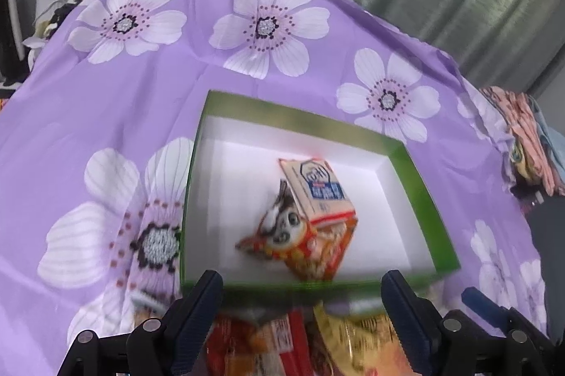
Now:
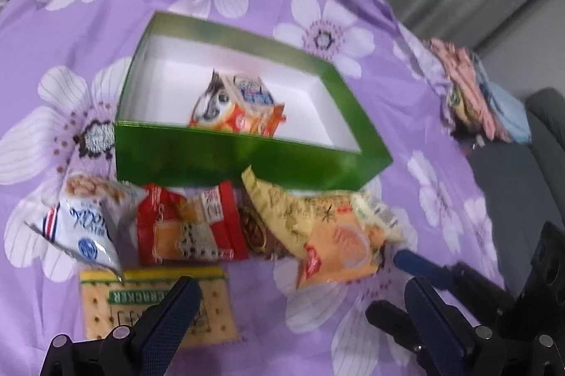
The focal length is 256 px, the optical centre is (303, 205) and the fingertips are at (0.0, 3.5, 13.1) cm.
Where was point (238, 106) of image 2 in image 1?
[310, 226]
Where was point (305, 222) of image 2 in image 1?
[371, 355]
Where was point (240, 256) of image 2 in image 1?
out of view
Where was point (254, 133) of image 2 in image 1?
[326, 255]
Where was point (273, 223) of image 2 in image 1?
[342, 362]
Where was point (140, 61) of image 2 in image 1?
[196, 152]
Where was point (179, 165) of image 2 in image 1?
[248, 294]
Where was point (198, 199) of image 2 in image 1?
[268, 328]
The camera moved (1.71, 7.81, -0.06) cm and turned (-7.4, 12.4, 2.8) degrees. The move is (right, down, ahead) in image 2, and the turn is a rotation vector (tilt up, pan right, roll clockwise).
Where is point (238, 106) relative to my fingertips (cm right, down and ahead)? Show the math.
Match in image 1: (310, 226)
Lens distortion: too large to triangulate
Depth by eye ~ 20.4 cm
Right of the camera ~ -5.6 cm
Down from the camera ~ -8.5 cm
From the fingertips = (right, down, depth) - fingertips = (-5.6, -8.5, 20.4) - (0.0, 3.5, 13.1) = (-5.6, -12.0, 7.3) cm
Between the fingers? no
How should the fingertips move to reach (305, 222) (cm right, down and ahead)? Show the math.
Match in image 1: (371, 355)
Lens distortion: too large to triangulate
Depth by eye ~ 18.8 cm
Right of the camera = (x - centre x) * depth / focal length = (305 - 303) * 18.8 / 256 = 0.1 cm
Down from the camera = (y - centre y) * depth / focal length = (222 - 205) * 18.8 / 256 = 1.2 cm
From the fingertips = (right, down, depth) - fingertips = (0.1, 1.2, 18.8) - (0.0, 3.5, 13.1) = (0.1, -2.3, 5.7) cm
Between the fingers? no
